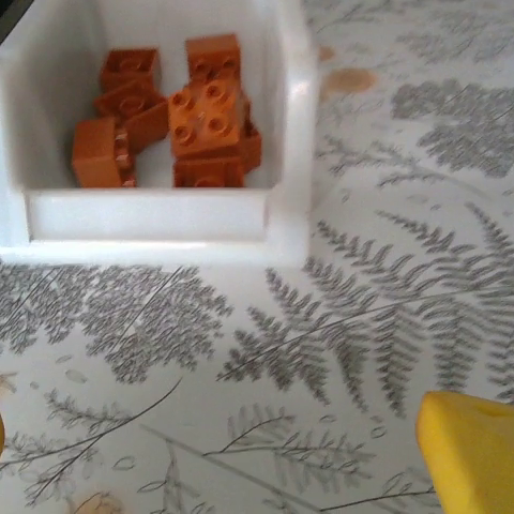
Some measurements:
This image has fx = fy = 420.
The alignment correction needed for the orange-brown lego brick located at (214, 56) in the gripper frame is 0.01 metres right and 0.07 metres up.
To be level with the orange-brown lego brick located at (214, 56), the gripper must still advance 0.20 metres.
